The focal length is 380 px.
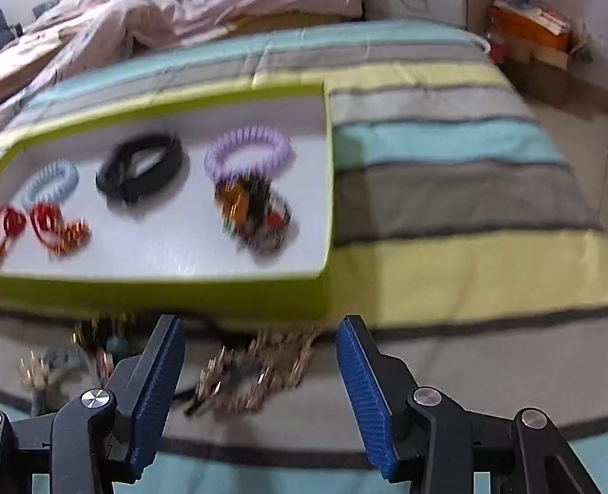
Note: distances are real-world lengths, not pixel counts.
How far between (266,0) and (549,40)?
0.967m

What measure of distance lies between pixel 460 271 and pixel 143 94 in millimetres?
340

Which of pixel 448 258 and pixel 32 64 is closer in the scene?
pixel 448 258

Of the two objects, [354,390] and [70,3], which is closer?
[354,390]

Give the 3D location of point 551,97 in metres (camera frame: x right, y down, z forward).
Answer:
(0.944, -0.530, 1.103)

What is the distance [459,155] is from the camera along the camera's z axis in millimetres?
211

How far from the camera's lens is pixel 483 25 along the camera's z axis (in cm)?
106.5

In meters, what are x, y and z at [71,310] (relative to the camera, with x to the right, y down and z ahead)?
(-0.122, 0.035, 0.170)

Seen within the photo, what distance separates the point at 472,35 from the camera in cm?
95.5

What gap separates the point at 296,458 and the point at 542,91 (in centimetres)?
148.3

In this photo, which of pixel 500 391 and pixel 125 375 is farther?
pixel 500 391

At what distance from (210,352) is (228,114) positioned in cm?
16.6

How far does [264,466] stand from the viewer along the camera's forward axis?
0.119 metres

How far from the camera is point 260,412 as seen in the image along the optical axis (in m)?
0.133

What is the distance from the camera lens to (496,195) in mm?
187

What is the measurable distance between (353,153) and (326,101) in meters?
0.036

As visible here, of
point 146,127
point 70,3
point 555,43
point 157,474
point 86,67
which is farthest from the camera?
point 70,3

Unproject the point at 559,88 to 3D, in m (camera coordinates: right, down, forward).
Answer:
(0.958, -0.551, 1.055)

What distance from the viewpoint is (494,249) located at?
0.167 meters

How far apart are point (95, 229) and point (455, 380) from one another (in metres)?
0.211

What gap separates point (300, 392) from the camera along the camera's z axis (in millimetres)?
137

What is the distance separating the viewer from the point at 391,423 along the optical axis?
7.4 cm

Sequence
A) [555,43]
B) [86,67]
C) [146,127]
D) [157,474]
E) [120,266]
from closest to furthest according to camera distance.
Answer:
1. [157,474]
2. [120,266]
3. [146,127]
4. [86,67]
5. [555,43]
